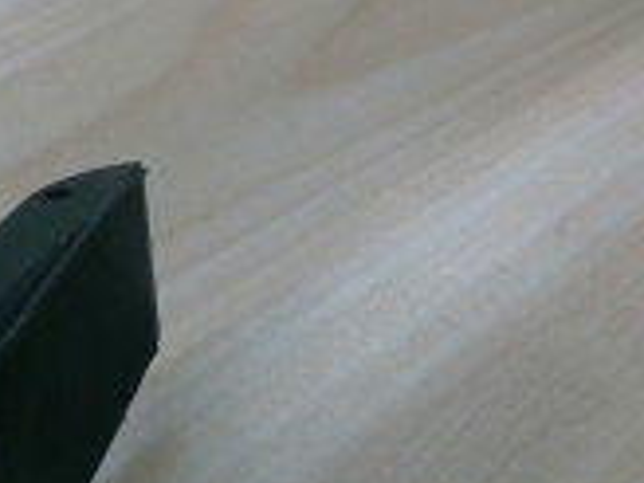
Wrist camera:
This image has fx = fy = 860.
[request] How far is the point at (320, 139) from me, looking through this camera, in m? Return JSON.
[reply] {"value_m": 0.142}
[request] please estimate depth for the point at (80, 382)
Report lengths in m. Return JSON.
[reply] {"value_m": 0.082}
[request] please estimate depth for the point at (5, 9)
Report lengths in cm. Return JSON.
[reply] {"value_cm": 15.1}
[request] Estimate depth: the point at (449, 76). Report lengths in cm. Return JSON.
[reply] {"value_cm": 14.9}
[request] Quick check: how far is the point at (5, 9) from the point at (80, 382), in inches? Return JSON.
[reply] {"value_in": 3.7}
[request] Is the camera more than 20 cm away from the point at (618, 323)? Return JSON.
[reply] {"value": false}
